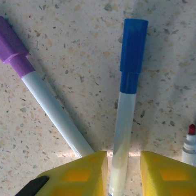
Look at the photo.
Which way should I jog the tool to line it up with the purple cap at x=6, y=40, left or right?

It's left for the purple cap at x=6, y=40.

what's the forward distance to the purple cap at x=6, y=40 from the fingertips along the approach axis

1.8 centimeters or so.

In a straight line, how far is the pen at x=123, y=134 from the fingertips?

I'd put it at 1.5 centimeters.

